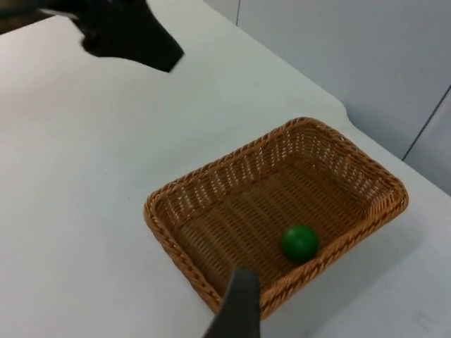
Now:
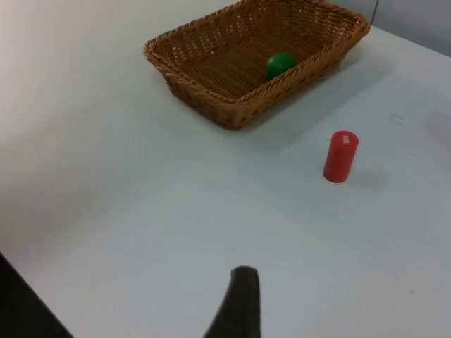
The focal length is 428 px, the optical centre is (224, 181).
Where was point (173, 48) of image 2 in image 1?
[179, 198]
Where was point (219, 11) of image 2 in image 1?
[237, 152]
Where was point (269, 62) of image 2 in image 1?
[287, 233]
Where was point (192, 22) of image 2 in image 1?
[205, 167]
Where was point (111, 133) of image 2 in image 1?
[94, 308]
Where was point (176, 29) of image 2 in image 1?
[185, 177]
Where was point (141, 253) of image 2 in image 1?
out of view
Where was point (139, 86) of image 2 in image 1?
[136, 234]
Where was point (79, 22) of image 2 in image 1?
[79, 123]
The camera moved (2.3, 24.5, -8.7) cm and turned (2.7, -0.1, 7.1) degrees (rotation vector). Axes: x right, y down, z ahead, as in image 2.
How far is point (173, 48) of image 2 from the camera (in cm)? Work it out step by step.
Match in image 1: (179, 198)
Lens distortion: small
Without the rotation = (179, 198) rotated by (-2.7, 0.1, -7.1) degrees = (183, 224)
Shift in y = 224 − 48 = 176 px
Pixels from centre = 224 − 181 = 43 px
Depth = (focal length × move down − pixels from centre × move ahead) / shift = (428 × 24.5 − 43 × (-8.7)) / 176 = (10486 − (-374.1)) / 176 = 10860.1 / 176 = 61.7 cm
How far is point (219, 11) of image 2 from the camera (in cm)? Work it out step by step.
Match in image 1: (237, 152)
Lens distortion: small
Without the rotation = (237, 152) rotated by (-2.7, 0.1, -7.1) degrees = (235, 171)
Shift in y = 171 − 11 = 160 px
Pixels from centre = 171 − 181 = -10 px
Depth = (focal length × move down − pixels from centre × move ahead) / shift = (428 × 24.5 − (-10) × (-8.7)) / 160 = (10486 − 87) / 160 = 10399 / 160 = 65.0 cm
